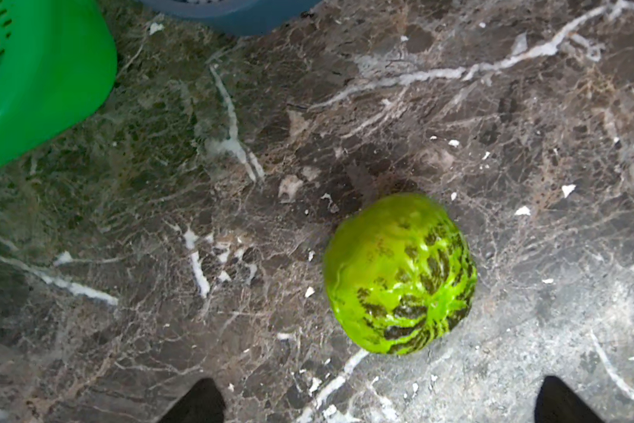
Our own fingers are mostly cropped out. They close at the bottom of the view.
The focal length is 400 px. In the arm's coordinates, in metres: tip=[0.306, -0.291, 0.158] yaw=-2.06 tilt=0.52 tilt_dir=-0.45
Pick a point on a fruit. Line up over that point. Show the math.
Fruit: pixel (399, 267)
Where the gripper would land: (379, 312)
Offset right in the image ≈ 0.009 m
Offset up in the image ≈ 0.017 m
Image right, in the arm's axes = (cos(yaw), sin(yaw)) = (cos(-2.06), sin(-2.06)) = (-0.470, -0.883)
Image up, in the arm's axes = (-sin(yaw), cos(yaw)) = (0.883, -0.470)
Move = offset right · image right + offset up · image up = 0.009 · (-0.470, -0.883) + 0.017 · (0.883, -0.470) = (0.011, -0.016) m
New position = tip + move = (0.306, -0.291) + (0.011, -0.016) = (0.317, -0.307) m
Length of the move = √(0.011² + (-0.016)²) = 0.019 m
Lined up already (within 0.02 m)? 0.019 < 0.02, so yes
